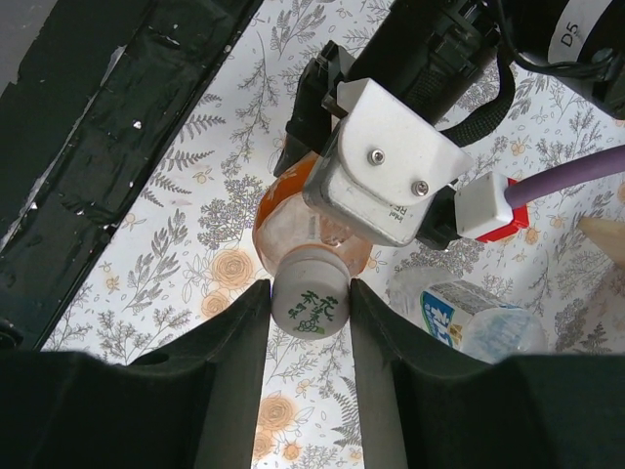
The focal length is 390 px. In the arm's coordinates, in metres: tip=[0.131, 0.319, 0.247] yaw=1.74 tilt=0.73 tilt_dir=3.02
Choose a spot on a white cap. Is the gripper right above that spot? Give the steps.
White cap: at (311, 283)
Where the gripper would land: (309, 288)
Error right in the image ≈ -0.003 m
Error up in the image ≈ 0.006 m
Image right, in the arm's axes = (cos(yaw), sin(yaw)) = (cos(1.74), sin(1.74)) = (-0.168, 0.986)
Image up, in the arm's axes = (-sin(yaw), cos(yaw)) = (-0.986, -0.168)
Move = error right · image right + error up · image up = -0.003 · (-0.168, 0.986) + 0.006 · (-0.986, -0.168) = (-0.005, -0.004) m
New position = tip + move = (0.131, 0.319) + (-0.005, -0.004) = (0.126, 0.315) m
Distance to move = √((-0.005)² + (-0.004)²) = 0.006 m
Lined up (within 0.02 m)? 0.006 < 0.02, so yes
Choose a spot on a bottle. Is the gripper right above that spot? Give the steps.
Bottle: at (311, 253)
Where the gripper would land: (309, 288)
Error right in the image ≈ -0.001 m
Error up in the image ≈ 0.014 m
Image right, in the arm's axes = (cos(yaw), sin(yaw)) = (cos(1.74), sin(1.74)) = (-0.168, 0.986)
Image up, in the arm's axes = (-sin(yaw), cos(yaw)) = (-0.986, -0.168)
Move = error right · image right + error up · image up = -0.001 · (-0.168, 0.986) + 0.014 · (-0.986, -0.168) = (-0.014, -0.003) m
New position = tip + move = (0.131, 0.319) + (-0.014, -0.003) = (0.117, 0.316) m
Distance to move = √((-0.014)² + (-0.003)²) = 0.014 m
Lined up (within 0.02 m)? 0.014 < 0.02, so yes
